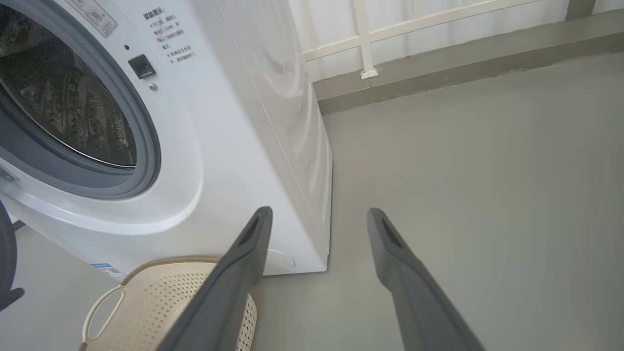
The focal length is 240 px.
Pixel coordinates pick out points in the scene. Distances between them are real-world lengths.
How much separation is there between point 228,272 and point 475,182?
2.048 feet

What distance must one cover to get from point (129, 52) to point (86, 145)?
0.339m

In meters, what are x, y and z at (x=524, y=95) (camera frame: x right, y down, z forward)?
(0.668, -0.248, 0.729)

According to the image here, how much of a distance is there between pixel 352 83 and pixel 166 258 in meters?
0.892

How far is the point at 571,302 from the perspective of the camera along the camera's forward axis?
333mm

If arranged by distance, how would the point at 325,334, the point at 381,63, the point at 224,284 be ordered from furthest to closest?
the point at 381,63, the point at 325,334, the point at 224,284

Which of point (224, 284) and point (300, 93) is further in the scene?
point (300, 93)

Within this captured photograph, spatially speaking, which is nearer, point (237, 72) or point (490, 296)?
point (237, 72)

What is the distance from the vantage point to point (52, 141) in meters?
0.414

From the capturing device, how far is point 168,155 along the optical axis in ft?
1.099

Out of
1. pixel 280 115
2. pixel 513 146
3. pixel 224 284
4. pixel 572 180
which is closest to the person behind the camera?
pixel 224 284

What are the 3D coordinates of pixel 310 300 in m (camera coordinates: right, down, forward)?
(0.000, 0.245, 0.466)

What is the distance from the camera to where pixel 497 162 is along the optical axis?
0.571 meters

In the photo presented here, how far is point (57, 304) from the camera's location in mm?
675

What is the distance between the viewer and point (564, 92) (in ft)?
2.230

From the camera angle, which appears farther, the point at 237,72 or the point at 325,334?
the point at 325,334

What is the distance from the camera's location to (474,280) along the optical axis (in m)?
0.401

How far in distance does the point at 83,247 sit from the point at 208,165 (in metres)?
0.445

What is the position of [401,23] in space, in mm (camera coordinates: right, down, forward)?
(343, -574, 901)

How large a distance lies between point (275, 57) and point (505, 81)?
873mm

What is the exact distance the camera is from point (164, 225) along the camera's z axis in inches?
16.99

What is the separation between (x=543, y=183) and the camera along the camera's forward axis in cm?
48.9

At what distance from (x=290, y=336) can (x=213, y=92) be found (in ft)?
1.382
